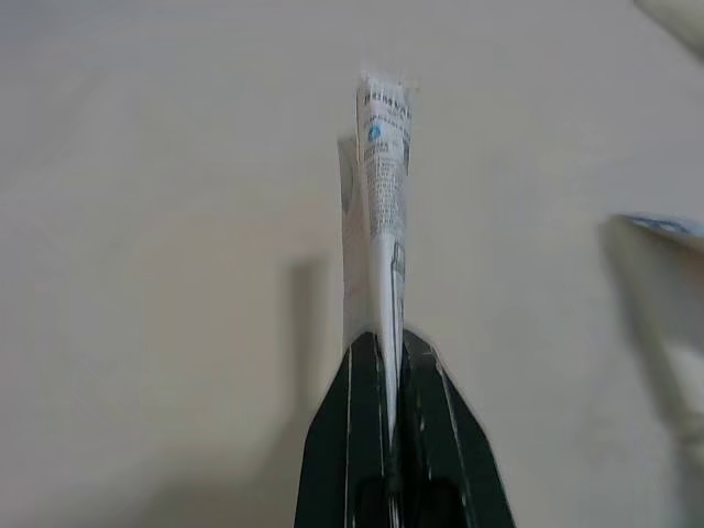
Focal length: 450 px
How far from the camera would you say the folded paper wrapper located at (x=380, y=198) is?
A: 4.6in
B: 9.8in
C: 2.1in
A: 4.6in
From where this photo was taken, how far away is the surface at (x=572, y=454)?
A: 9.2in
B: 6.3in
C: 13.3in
B: 6.3in
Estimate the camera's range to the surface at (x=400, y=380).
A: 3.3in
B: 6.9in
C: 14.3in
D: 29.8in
A: 3.3in
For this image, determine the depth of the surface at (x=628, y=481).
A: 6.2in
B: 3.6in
A: 6.2in
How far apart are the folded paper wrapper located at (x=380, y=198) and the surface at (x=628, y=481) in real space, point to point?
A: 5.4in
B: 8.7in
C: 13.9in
A: 5.4in
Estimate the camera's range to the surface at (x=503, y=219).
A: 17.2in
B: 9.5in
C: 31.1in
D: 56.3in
B: 9.5in
